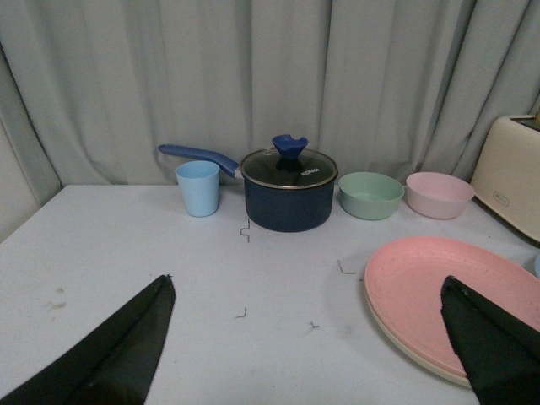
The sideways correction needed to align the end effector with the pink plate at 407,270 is 7 in right.
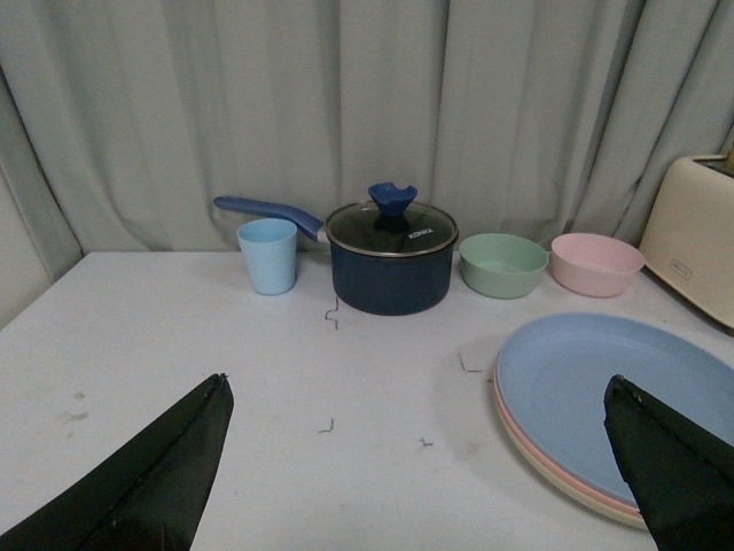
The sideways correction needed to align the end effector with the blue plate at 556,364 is 7 in right.
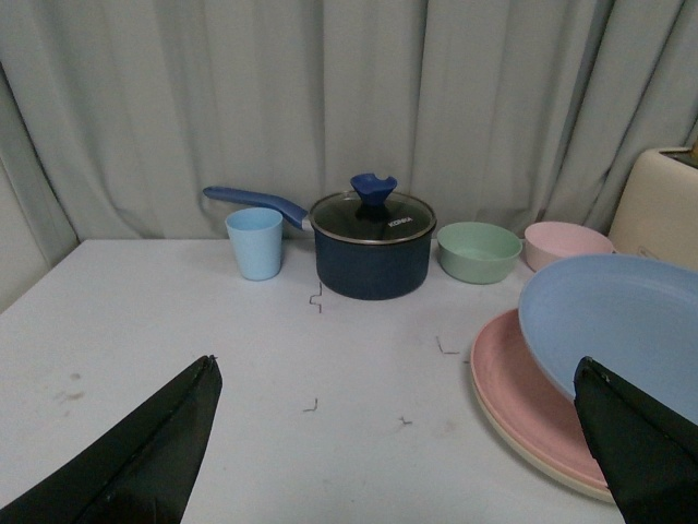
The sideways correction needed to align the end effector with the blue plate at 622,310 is 10 in right.
